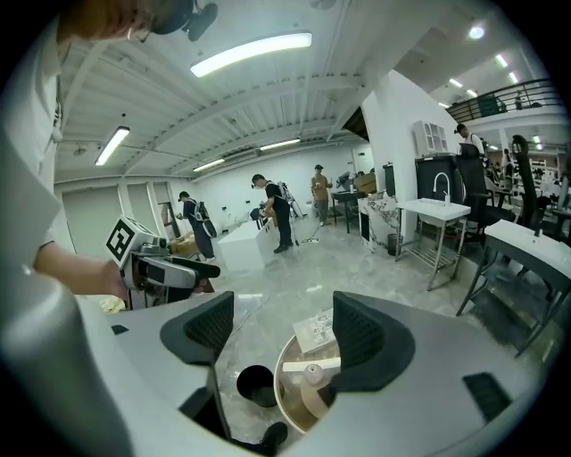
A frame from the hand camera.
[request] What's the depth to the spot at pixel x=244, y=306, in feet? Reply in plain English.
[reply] Relative to the camera, the spot at pixel x=244, y=306 sits at a depth of 4.7 ft.
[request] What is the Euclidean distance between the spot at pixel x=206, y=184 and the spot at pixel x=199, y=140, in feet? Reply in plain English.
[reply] The spot at pixel x=206, y=184 and the spot at pixel x=199, y=140 are 8.4 ft apart.
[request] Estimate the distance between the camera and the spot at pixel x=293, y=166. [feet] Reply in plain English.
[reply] The scene depth at the spot at pixel x=293, y=166 is 15.7 ft.
